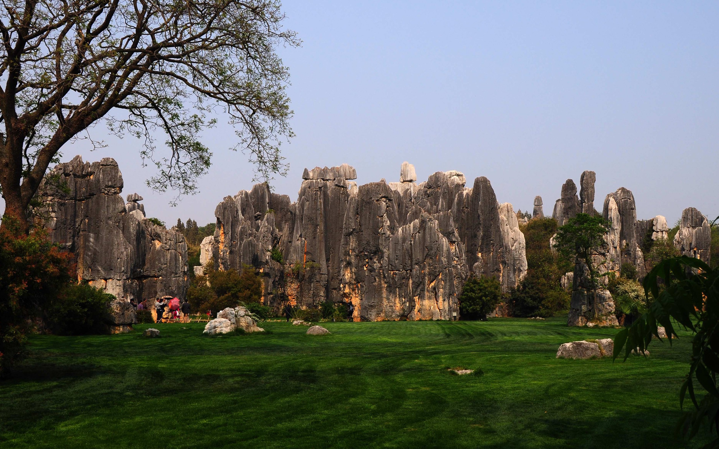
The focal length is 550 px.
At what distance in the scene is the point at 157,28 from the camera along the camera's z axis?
52.6 feet

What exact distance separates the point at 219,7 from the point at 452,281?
155ft

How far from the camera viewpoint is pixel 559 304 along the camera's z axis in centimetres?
6794

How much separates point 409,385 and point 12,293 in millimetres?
9316

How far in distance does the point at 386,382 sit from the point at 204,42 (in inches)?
443

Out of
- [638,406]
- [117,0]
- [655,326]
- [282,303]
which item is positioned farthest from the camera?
[282,303]

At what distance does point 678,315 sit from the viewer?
3.15 meters

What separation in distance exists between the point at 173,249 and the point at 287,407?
173 feet

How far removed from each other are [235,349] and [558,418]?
1364 centimetres

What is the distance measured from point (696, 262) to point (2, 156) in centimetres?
1652

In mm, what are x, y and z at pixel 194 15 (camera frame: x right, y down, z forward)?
(-4836, -6118, 16094)

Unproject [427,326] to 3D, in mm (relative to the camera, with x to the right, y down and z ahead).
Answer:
(5094, 7625, 40969)

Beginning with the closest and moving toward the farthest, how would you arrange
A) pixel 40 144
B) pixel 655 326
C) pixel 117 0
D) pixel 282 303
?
1. pixel 655 326
2. pixel 117 0
3. pixel 40 144
4. pixel 282 303

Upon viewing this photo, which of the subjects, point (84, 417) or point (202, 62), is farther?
point (202, 62)

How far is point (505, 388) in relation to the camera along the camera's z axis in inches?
509

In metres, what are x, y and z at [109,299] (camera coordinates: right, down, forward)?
(-12.75, 3.84, 28.08)

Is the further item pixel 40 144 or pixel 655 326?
pixel 40 144

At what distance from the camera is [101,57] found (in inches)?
585

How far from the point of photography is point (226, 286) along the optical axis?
2238 inches

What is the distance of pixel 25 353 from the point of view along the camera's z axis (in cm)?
1366

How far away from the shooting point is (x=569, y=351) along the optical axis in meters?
17.6

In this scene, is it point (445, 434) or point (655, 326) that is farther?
point (445, 434)

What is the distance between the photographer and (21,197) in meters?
15.1
